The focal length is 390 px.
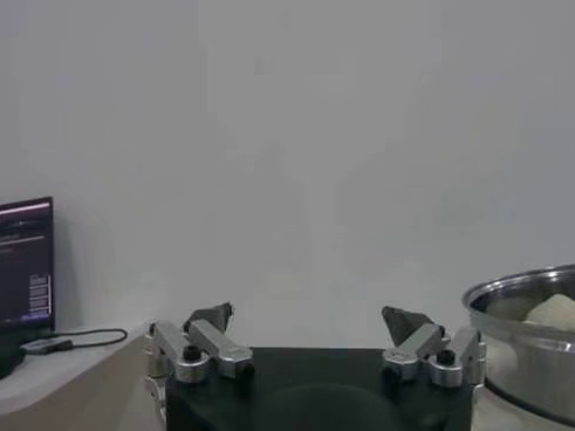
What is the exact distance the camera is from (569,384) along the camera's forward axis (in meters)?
0.275

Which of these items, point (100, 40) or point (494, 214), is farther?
point (100, 40)

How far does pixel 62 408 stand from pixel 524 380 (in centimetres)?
80.3

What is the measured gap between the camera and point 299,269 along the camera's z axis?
0.703 meters

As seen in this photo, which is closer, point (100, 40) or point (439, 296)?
point (439, 296)

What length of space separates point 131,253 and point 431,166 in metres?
0.578

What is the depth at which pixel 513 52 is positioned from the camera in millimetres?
663

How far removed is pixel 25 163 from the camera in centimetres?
76.7

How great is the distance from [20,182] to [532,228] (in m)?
0.967

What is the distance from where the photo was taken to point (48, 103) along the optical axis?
765 mm

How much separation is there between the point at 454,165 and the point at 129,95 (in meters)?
0.621

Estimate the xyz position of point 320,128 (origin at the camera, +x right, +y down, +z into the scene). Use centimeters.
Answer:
(6.0, -15.8, 70.1)

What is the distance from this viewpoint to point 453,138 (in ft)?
2.206

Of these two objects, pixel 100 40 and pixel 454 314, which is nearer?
pixel 454 314

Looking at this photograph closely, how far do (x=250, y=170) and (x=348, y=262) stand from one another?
0.247 metres

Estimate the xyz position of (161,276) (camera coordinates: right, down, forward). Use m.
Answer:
(-0.239, 0.116, 0.731)

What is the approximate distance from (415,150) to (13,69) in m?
0.803

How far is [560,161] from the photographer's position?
65.2 cm

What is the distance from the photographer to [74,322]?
0.747m

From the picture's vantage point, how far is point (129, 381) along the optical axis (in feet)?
2.410

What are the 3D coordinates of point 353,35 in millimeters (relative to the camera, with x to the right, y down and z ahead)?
(119, -326, 697)
